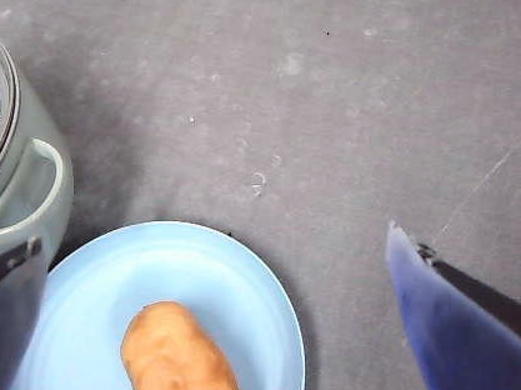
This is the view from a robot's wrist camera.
The up/down move of the end effector in its own frame that lines it up with the potato near (175, 364) is 168 mm down.
The along-axis distance from the fingertips to the potato near (175, 364) works out to 147 mm.
The separation between the fingertips and the plate near (236, 284) measures 285 mm.
